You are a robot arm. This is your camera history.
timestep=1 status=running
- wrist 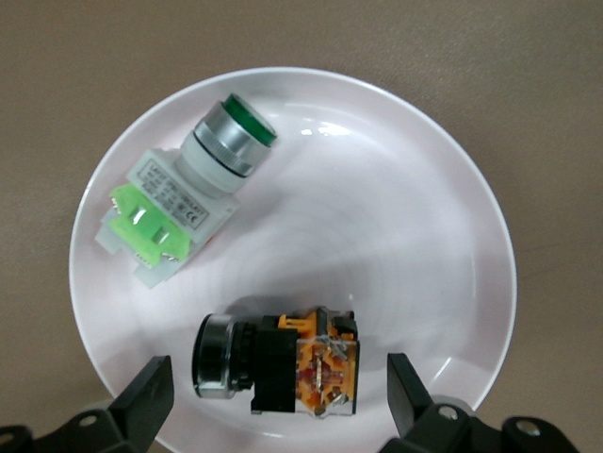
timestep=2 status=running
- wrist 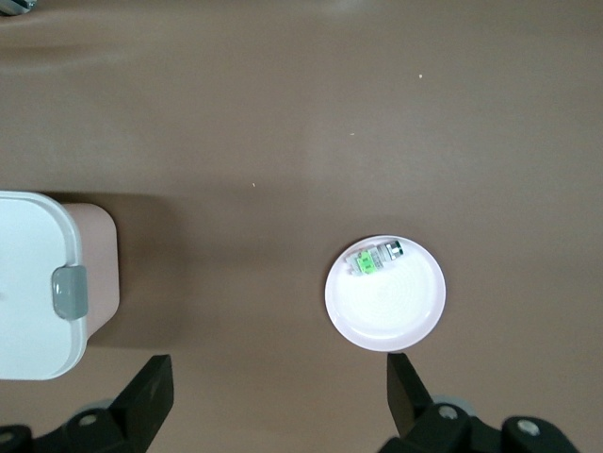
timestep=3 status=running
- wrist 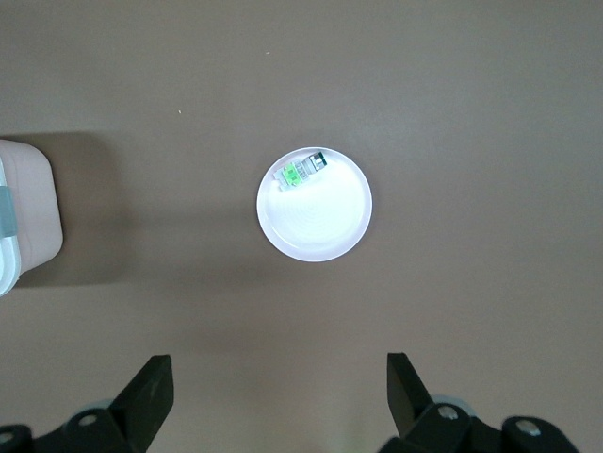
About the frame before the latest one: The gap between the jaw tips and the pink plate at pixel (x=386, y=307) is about forty-five centimetres.
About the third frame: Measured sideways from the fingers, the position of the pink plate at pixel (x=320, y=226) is four centimetres to the right.
